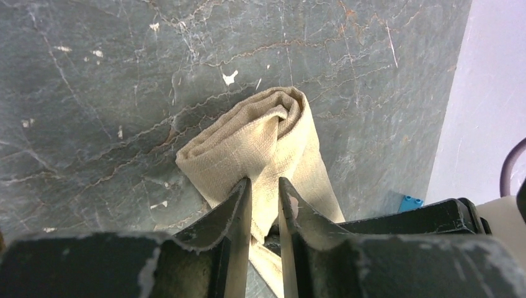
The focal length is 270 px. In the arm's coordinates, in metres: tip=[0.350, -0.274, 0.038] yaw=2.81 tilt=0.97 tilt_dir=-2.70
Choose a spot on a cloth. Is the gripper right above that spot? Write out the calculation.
Cloth: pixel (258, 145)
Going straight down, the gripper lands at: (261, 182)
Error right in the picture ≈ -0.003 m
Error up in the picture ≈ 0.022 m
Picture right, in the arm's axes = (cos(yaw), sin(yaw)) = (cos(2.81), sin(2.81)) = (-0.946, 0.326)
Picture up, in the arm's axes = (-sin(yaw), cos(yaw)) = (-0.326, -0.946)
Move = error right × picture right + error up × picture up = -0.003 × (-0.946, 0.326) + 0.022 × (-0.326, -0.946) = (-0.004, -0.022) m
Goal = tip + move = (0.350, -0.274) + (-0.004, -0.022) = (0.346, -0.296) m
Distance to move = √((-0.004)² + (-0.022)²) = 0.022 m
Lined up (within 0.02 m)? 0.022 ≥ 0.02, so no
